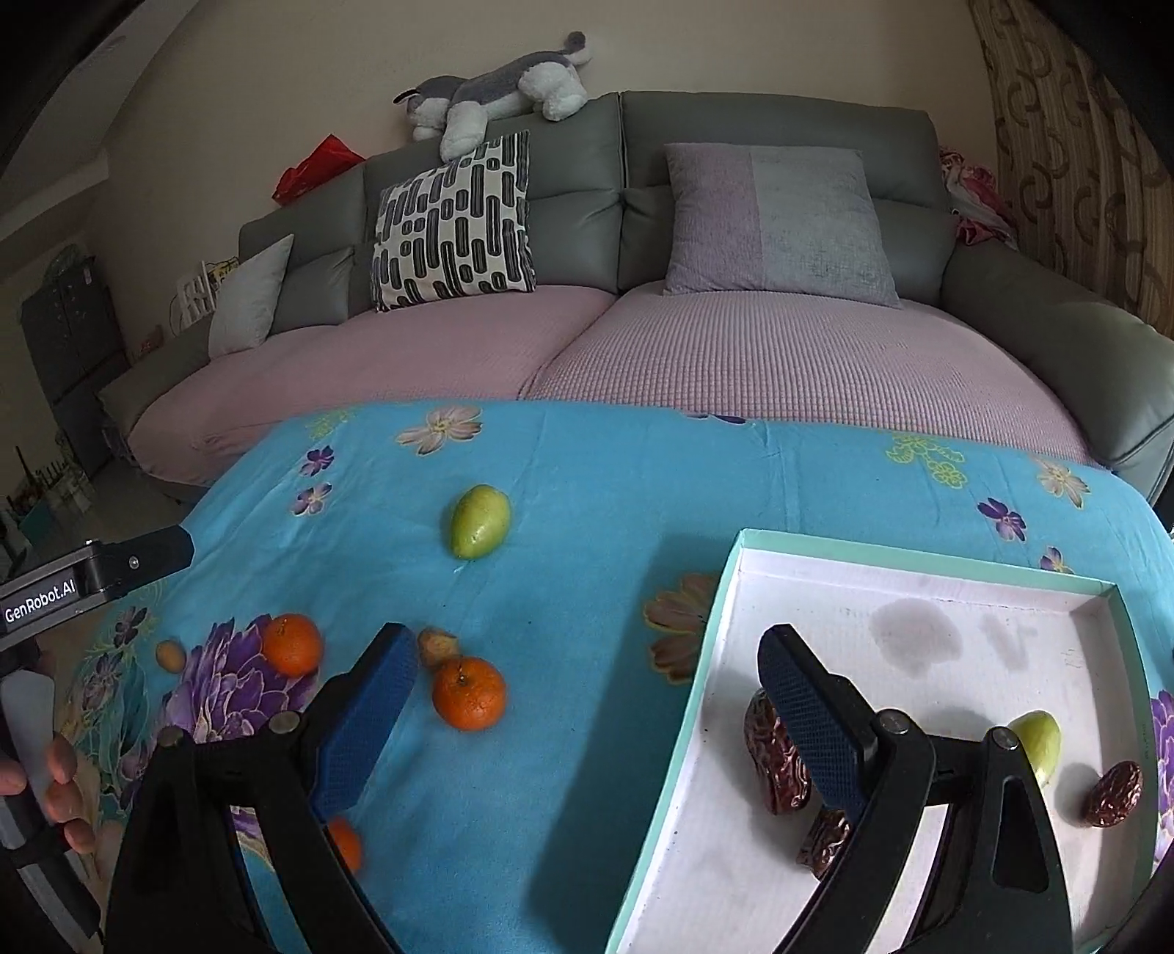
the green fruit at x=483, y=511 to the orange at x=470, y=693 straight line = 12cm
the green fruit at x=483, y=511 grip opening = 4cm
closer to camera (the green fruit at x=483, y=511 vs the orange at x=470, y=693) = the orange
